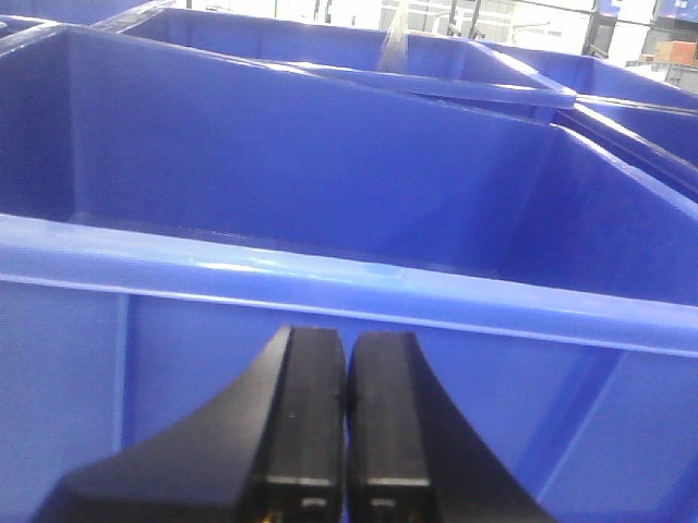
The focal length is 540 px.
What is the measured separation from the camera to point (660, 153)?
0.471 m

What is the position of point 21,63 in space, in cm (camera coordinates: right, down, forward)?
(-21.4, -11.8, 36.8)

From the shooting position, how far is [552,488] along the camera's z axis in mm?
269

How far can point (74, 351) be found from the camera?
19.9cm

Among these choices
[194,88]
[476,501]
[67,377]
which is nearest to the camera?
[476,501]

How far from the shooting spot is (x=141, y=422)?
0.221m

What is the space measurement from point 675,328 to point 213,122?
38.7cm

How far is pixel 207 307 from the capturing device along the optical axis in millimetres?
192

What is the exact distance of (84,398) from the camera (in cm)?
21.1

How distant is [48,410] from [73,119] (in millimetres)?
323

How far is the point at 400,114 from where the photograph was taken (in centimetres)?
49.5

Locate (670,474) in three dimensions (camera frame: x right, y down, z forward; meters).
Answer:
(0.171, 0.122, 0.277)

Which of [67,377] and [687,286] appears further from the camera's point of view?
[687,286]

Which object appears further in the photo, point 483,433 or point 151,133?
point 151,133

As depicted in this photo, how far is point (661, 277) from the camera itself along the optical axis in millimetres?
355

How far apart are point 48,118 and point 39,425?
277mm

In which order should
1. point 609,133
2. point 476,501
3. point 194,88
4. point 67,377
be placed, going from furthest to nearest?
point 609,133 → point 194,88 → point 67,377 → point 476,501

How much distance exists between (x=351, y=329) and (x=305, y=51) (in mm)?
713

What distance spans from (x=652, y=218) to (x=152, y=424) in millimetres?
336

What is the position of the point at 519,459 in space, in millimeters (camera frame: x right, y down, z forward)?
(90, 109, 266)

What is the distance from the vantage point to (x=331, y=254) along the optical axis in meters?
0.499

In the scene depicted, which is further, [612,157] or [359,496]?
[612,157]

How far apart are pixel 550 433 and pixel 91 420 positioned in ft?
0.646
